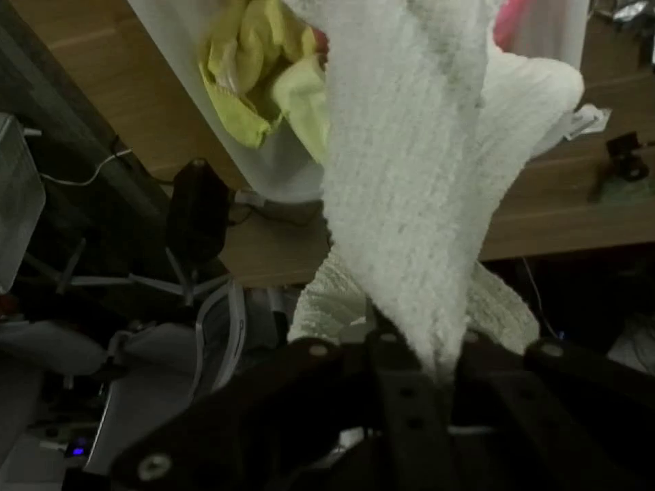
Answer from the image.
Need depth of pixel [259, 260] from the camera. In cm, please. I'd estimate 128.6 cm.
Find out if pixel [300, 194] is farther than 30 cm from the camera yes
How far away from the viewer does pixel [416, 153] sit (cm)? 13.5 cm, roughly.
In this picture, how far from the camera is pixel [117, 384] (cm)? Pixel [117, 384] sits about 234.2 cm away.
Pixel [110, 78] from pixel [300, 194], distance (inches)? 20.0 in
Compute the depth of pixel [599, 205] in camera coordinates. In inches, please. Depth: 41.4 in.
